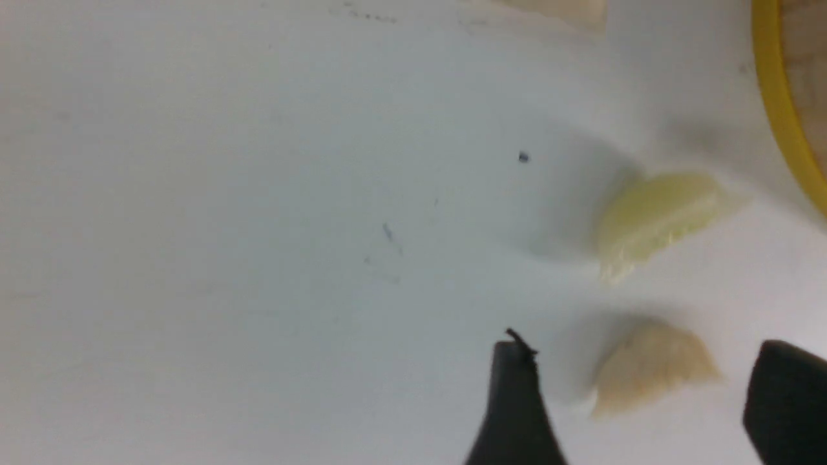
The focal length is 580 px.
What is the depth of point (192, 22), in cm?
21.4
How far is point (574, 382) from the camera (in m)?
0.243
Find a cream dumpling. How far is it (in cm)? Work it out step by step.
Pixel: (649, 365)
Edges: (593, 383), (704, 343)
Size in the image = √((704 - 593)² + (383 - 343)²) = 118 px
Physical size ≈ 5.0 cm
Distance from the camera = focal length · physical size / size in the image = 580 · 5.0 / 118 = 24.6 cm
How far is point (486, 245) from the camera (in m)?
0.233
